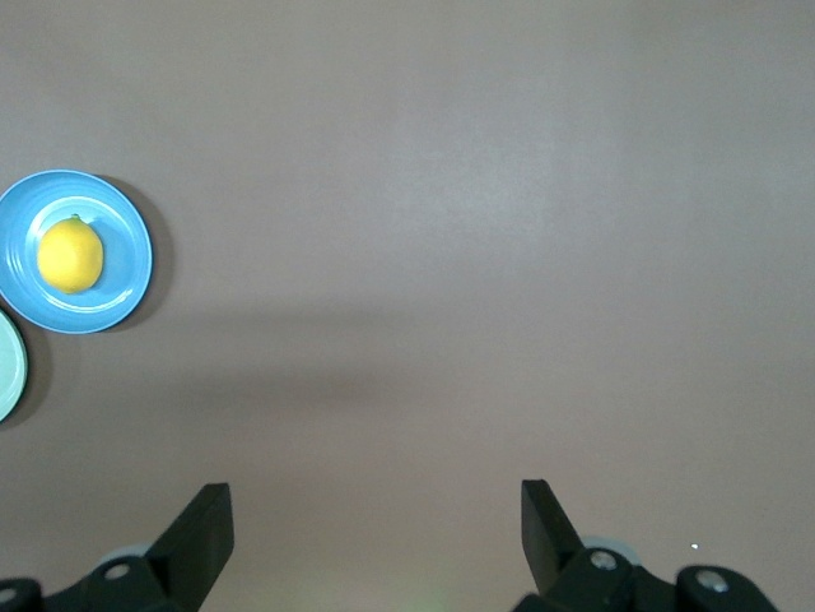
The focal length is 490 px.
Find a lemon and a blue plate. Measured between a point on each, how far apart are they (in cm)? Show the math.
Lemon: pixel (69, 254), depth ≈ 55.8 cm
Blue plate: pixel (49, 196), depth ≈ 59.4 cm
Offset across the image ≈ 8.9 cm
Depth offset = 59.4 − 55.8 = 3.6 cm
Straight-line distance = √(offset across the image² + depth offset²) = √(8.9² + 3.6²) = 9.6 cm
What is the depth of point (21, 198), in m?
0.588
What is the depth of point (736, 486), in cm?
67.0
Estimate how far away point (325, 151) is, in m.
0.602
